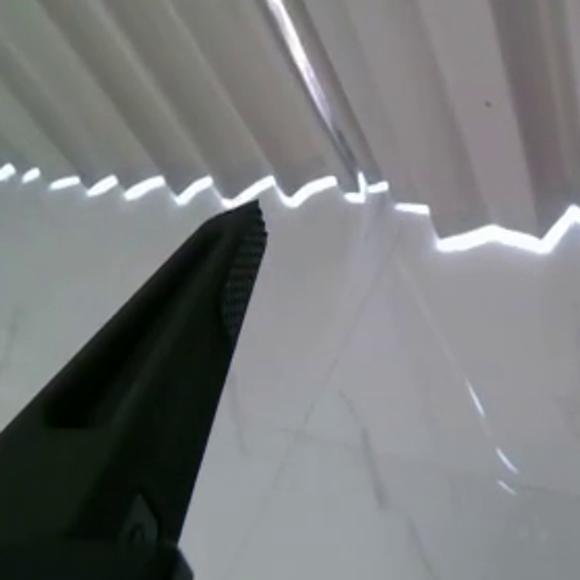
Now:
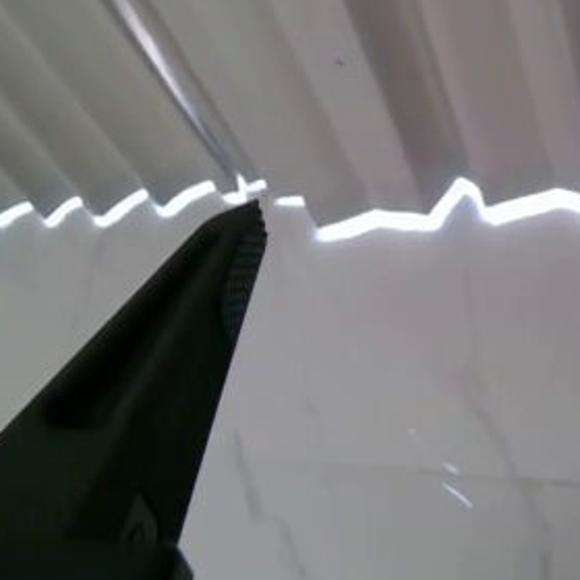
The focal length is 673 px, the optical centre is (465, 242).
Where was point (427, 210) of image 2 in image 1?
[542, 233]
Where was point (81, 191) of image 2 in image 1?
[213, 172]
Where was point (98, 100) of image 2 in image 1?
[243, 97]
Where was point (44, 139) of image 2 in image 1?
[186, 124]
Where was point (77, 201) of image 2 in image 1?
[208, 182]
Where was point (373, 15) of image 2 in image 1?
[524, 64]
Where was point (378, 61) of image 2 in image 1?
[520, 103]
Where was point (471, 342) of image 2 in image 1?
[579, 370]
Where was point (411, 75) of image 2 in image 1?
[547, 117]
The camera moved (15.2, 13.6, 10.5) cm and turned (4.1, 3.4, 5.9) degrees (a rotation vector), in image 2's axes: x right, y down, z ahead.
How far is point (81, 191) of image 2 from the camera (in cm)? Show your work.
Same point in image 1: (213, 172)
Lens distortion: small
Corrected for the turn = (213, 172) rotated by (-4.1, -3.4, -5.9) degrees = (164, 248)
Parallax in x = 164 - 81 = 83 px
Pixels from centre = 164 - 465 = -301 px
Depth = (focal length * move right - pixels from centre * move ahead) / parallax = (673 * 15.2 - (-301) * 10.5) / 83 = (10229.6 - (-3160.5)) / 83 = 13390.1 / 83 = 161.3 cm
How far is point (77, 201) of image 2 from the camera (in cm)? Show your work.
Same point in image 1: (208, 182)
Lens distortion: small
Corrected for the turn = (208, 182) rotated by (-4.1, -3.4, -5.9) degrees = (159, 259)
Parallax in x = 159 - 77 = 82 px
Pixels from centre = 159 - 465 = -306 px
Depth = (focal length * move right - pixels from centre * move ahead) / parallax = (673 * 15.2 - (-306) * 10.5) / 82 = (10229.6 - (-3213)) / 82 = 13442.6 / 82 = 163.9 cm
